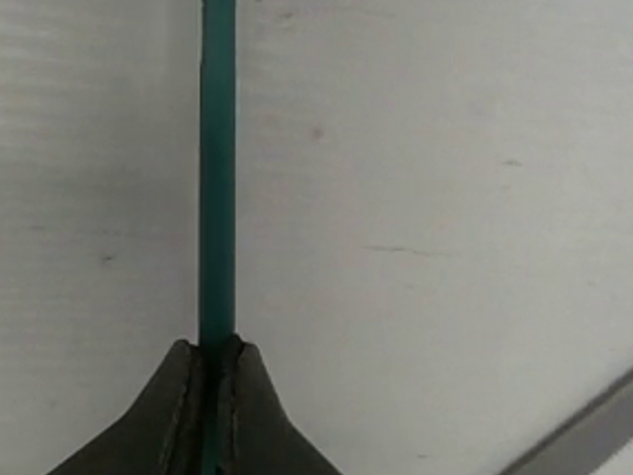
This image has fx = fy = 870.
pixel (x=598, y=436) or pixel (x=25, y=203) farther away:
pixel (x=598, y=436)
pixel (x=418, y=65) to pixel (x=476, y=385) straight line (centimetres):
8.1
distance camera to pixel (x=418, y=65) (centimetres):
16.7
depth of pixel (x=476, y=385) (centimetres):
20.8
camera depth of pixel (x=389, y=27) (centimetres):
16.2
viewer distance to pixel (x=36, y=342) (centimetres):
17.7
